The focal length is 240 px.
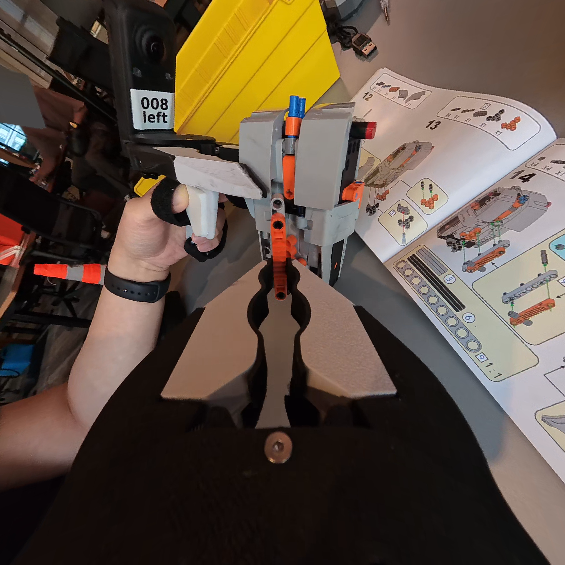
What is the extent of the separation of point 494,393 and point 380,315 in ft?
0.243

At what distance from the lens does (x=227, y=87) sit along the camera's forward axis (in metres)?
0.249

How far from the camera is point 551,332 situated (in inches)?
4.84

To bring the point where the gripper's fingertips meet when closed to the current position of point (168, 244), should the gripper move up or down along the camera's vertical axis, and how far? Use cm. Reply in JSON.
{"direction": "up", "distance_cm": 2.7}

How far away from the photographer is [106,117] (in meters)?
2.294

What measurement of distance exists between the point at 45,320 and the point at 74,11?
5.242 metres

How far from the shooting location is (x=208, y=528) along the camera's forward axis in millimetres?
40

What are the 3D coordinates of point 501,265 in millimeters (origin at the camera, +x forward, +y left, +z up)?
(140, -129, 10)

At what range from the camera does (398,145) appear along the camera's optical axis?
203mm

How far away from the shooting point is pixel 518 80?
17.0 cm

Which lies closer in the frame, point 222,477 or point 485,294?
point 222,477

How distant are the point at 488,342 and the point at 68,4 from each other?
6819mm

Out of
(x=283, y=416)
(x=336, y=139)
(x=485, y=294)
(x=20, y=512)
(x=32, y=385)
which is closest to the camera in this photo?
(x=336, y=139)

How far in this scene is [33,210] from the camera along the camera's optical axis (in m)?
1.735

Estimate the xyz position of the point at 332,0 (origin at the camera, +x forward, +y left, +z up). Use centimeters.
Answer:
(28.7, -6.1, 34.2)

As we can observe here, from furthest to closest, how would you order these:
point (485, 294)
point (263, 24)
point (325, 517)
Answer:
point (263, 24), point (485, 294), point (325, 517)

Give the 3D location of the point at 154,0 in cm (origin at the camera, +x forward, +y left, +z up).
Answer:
(100.5, 54.3, 119.7)

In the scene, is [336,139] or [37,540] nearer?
[37,540]

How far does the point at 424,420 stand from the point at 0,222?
3.394 metres

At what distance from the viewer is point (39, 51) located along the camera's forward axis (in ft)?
14.196

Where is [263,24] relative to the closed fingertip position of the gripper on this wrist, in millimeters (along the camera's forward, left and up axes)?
(68, 16, 227)

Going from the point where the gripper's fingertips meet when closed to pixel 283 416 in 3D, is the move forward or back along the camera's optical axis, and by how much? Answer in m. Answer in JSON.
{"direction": "forward", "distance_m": 0.046}

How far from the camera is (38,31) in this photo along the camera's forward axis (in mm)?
4232

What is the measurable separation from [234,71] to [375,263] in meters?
0.239

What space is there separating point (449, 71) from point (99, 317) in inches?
16.71

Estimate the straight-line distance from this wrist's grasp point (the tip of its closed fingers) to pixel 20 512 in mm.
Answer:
377
